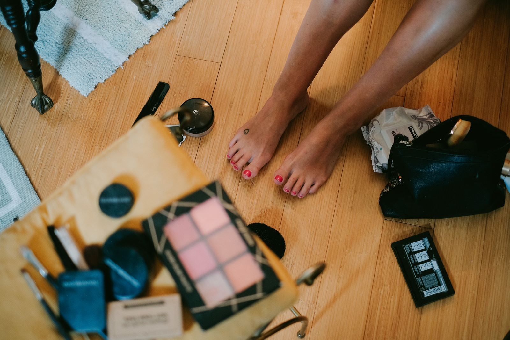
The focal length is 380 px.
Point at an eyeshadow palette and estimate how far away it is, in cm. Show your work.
Pixel: (211, 255)
Opposite edges: (177, 201), (244, 308)
Apparent span = sqrt((244 - 177)^2 + (308 - 201)^2) = 126 px
True span: about 15.2 cm
Distance from the camera = focal length * true span / apparent span = 380 * 15.2 / 126 = 45.8 cm
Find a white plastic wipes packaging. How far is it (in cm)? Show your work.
Pixel: (395, 127)
Opposite edges: (370, 147), (429, 107)
Apparent span = sqrt((429 - 370)^2 + (147 - 107)^2) = 71 px
True span: about 16.1 cm
Distance from the camera = focal length * true span / apparent span = 380 * 16.1 / 71 = 86.2 cm
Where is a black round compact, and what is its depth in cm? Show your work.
Pixel: (128, 262)
Opposite edges: (128, 229), (128, 298)
Apparent span = 298 - 229 = 69 px
True span: about 8.4 cm
Distance from the camera = focal length * true span / apparent span = 380 * 8.4 / 69 = 46.3 cm
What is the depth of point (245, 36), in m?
0.958
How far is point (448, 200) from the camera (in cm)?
75.8
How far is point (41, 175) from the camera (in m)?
0.863
